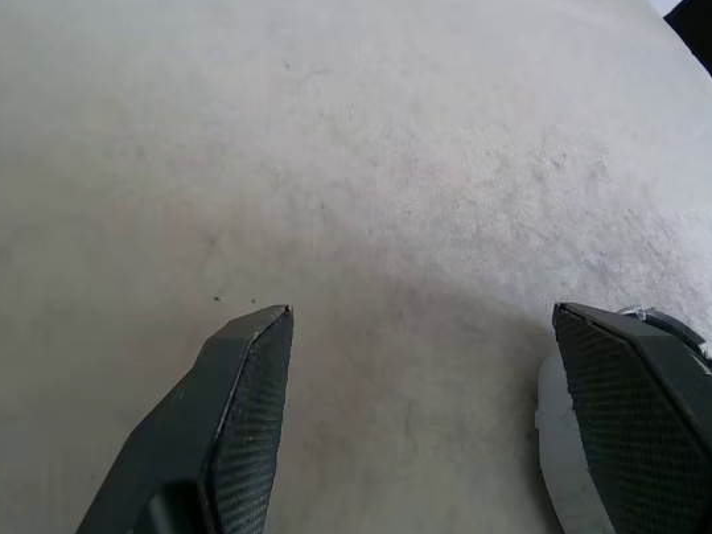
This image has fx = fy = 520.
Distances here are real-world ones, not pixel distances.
Operator: For the log: distance between the spot at column 383, row 329 and the spot at column 608, row 448? Answer in a sentence.
Robot: The distance from the spot at column 383, row 329 to the spot at column 608, row 448 is 7.3 cm.
Operator: Measured from the camera, is the spot at column 383, row 329 farther than the spot at column 503, row 298? (yes/no)
Robot: no
Operator: Work out which of the spot at column 385, row 205 and the spot at column 608, row 448 is closer to the camera. Answer in a sentence.
Robot: Out of the spot at column 385, row 205 and the spot at column 608, row 448, closest to the camera is the spot at column 608, row 448.
Operator: Find the depth of the spot at column 676, row 514. Answer in a sentence.
Robot: From where the picture was taken, the spot at column 676, row 514 is about 6.2 cm away.
